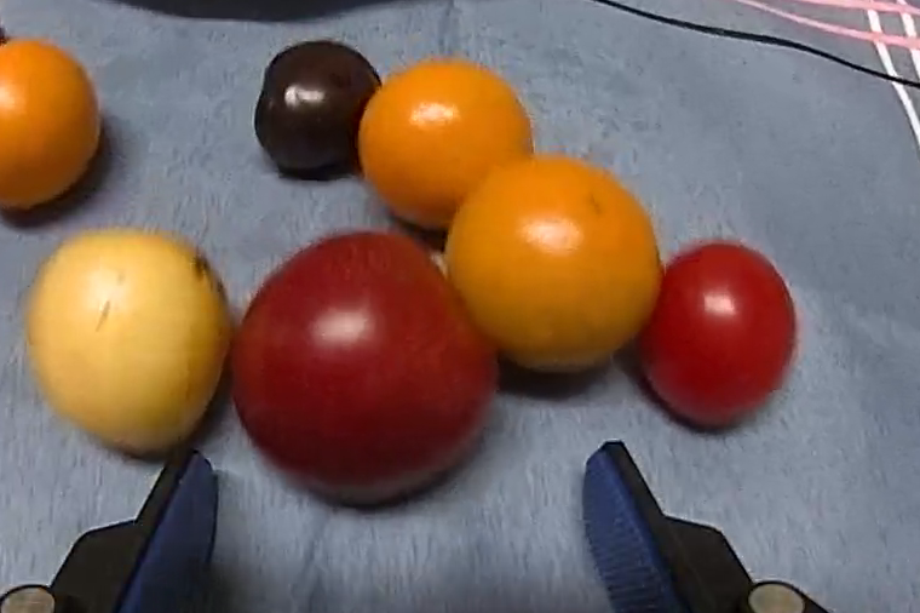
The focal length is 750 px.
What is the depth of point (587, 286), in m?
0.113
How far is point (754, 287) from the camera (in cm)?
12.1
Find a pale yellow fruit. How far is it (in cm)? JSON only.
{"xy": [127, 337], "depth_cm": 10.9}
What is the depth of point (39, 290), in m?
0.115
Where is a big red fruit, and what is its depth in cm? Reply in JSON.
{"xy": [363, 365], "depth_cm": 10.4}
